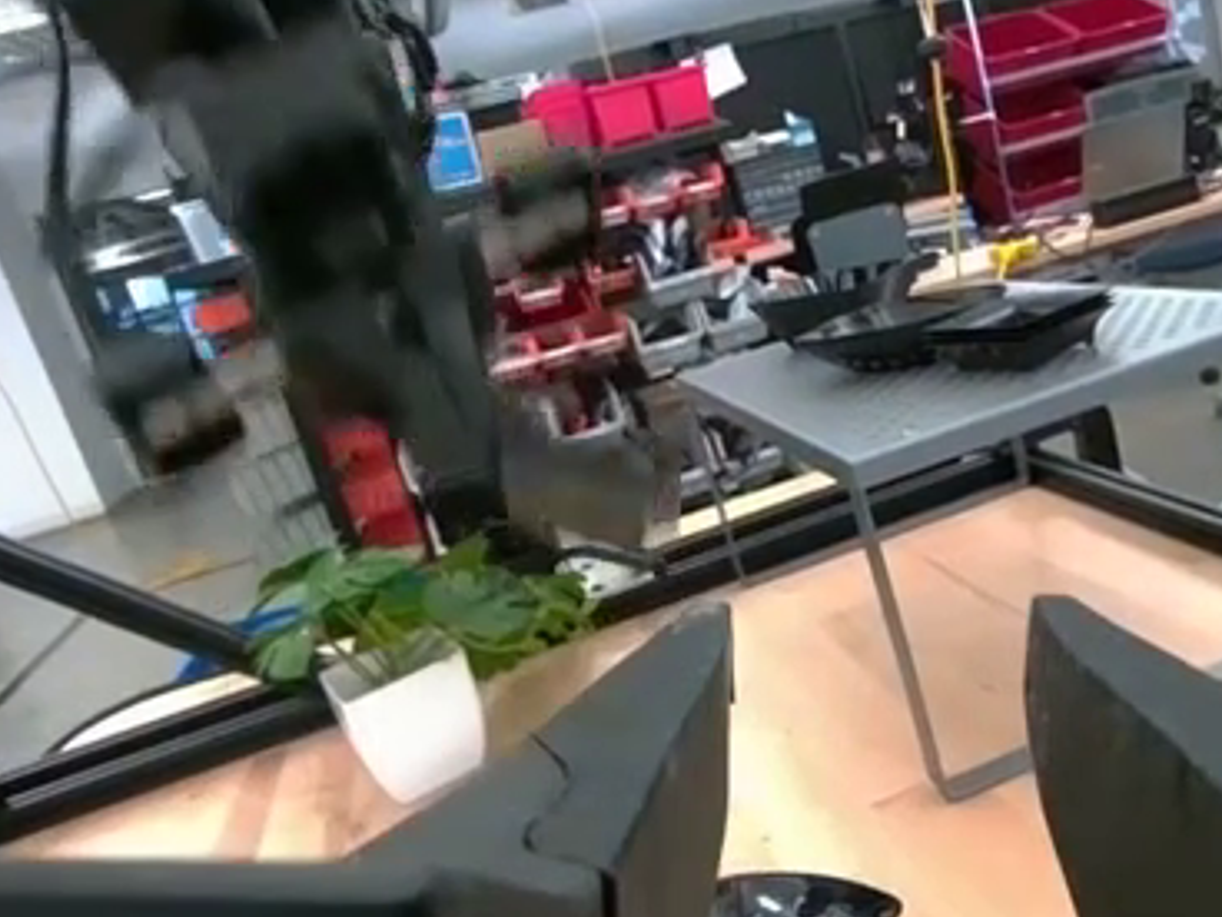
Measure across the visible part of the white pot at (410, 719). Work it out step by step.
Actual span: about 6.3 cm
Opposite edges: (354, 743), (473, 684)
Span in the image = sqrt((473 - 354)^2 + (743 - 684)^2) = 133 px
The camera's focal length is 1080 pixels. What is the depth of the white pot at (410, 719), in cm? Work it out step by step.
Depth = focal length * actual span / span in the image = 1080 * 6.3 / 133 = 51.2 cm
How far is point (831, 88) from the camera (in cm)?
412.3
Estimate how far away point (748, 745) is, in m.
0.520
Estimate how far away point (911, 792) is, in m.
0.449
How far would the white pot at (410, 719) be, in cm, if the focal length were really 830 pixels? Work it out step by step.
Depth = focal length * actual span / span in the image = 830 * 6.3 / 133 = 39.3 cm
